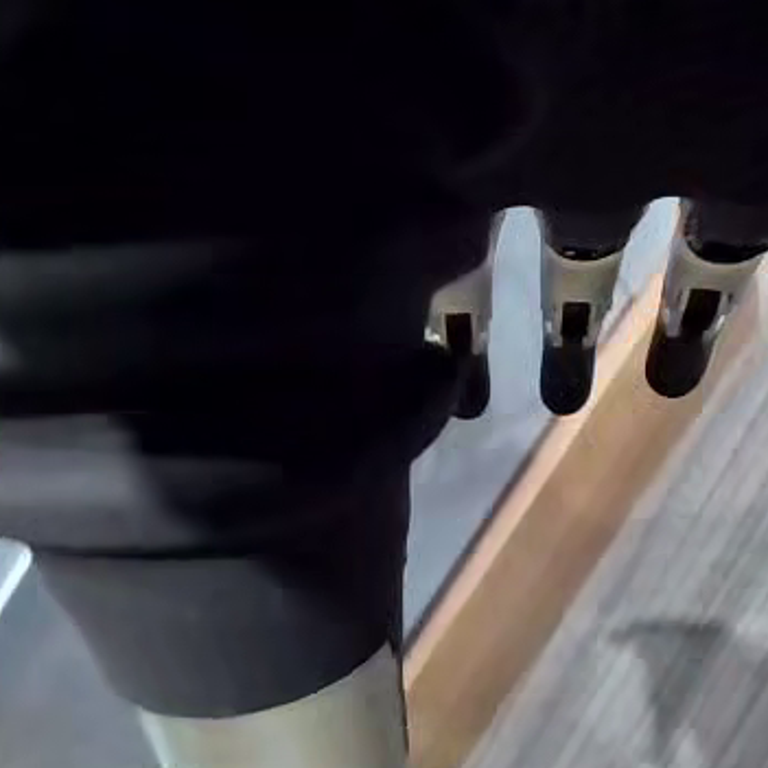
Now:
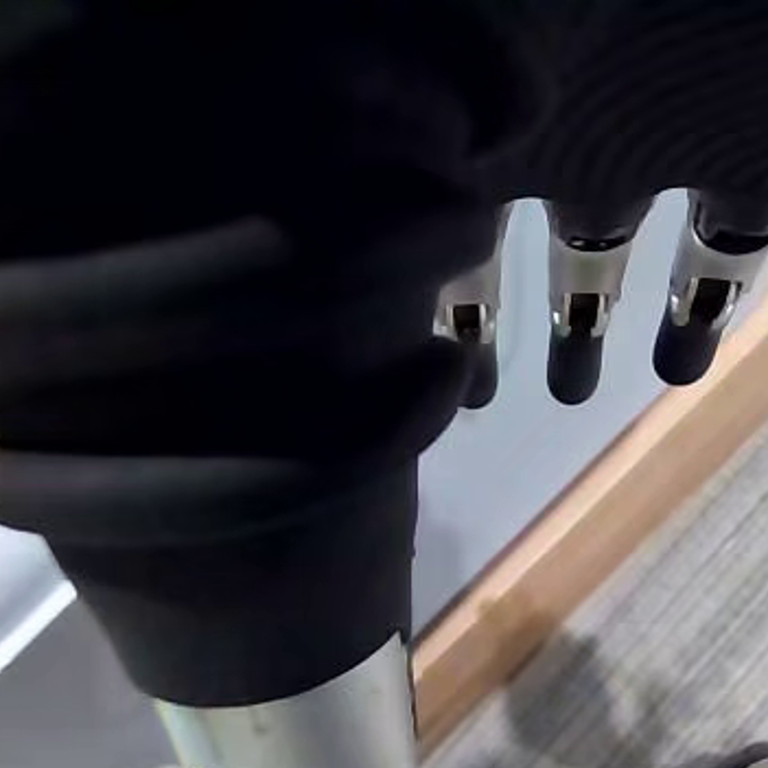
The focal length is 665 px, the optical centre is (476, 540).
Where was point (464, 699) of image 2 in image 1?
[490, 675]
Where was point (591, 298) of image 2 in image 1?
on the gripper
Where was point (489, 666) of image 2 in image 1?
[509, 642]
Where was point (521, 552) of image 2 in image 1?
[497, 528]
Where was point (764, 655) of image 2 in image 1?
out of view
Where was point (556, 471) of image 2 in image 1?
[505, 447]
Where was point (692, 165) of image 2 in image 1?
on the gripper
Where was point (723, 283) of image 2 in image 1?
on the gripper
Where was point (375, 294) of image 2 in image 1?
on the gripper
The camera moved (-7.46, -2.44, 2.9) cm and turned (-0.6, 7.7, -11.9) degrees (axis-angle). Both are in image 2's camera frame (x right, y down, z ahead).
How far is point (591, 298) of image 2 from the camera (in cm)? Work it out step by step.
In image 1: it moves with the camera, so can't triangulate
Estimated depth ≈ 14.5 cm
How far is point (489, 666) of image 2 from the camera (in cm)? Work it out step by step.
In image 1: (509, 642)
Lens distortion: small
Corrected for the turn = (509, 642) rotated by (0.6, -7.7, 11.9) degrees = (399, 631)
Disparity in x = 399 − 489 = -90 px
Pixels from centre = 399 − 476 = -77 px
Depth = (focal length × move right − pixels from centre × move ahead) / disparity = (665 × (-7.46) − (-77) × 2.9) / (-90) = (-4960.9 − (-223.3)) / (-90) = -4737.6 / (-90) = 52.6 cm
